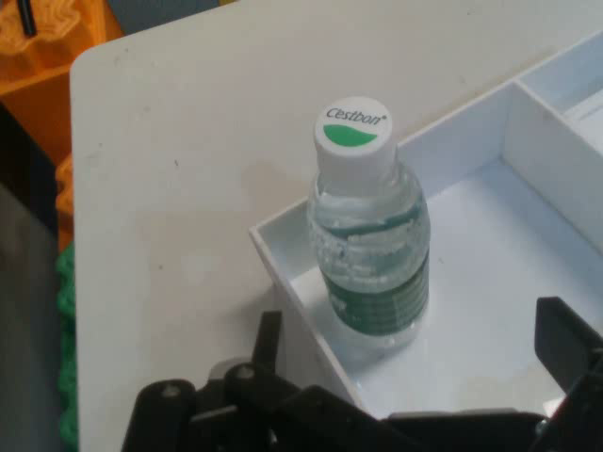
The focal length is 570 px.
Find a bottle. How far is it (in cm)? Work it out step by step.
Position in the image: (367, 207)
Endpoints: (309, 230), (428, 216)
Size in the image = √((428 - 309)² + (230 - 216)²) = 120 px
Real size ≈ 5.6 cm
Distance = focal length · real size / size in the image = 570 · 5.6 / 120 = 26.6 cm
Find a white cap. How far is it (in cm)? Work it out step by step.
Position in the image: (352, 131)
Endpoints: (349, 97), (360, 192)
Size in the image = √((360 - 349)² + (192 - 97)²) = 96 px
Real size ≈ 3.8 cm
Distance = focal length · real size / size in the image = 570 · 3.8 / 96 = 22.6 cm
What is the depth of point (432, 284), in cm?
37.9
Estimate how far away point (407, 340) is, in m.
0.356
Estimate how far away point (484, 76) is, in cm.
47.3
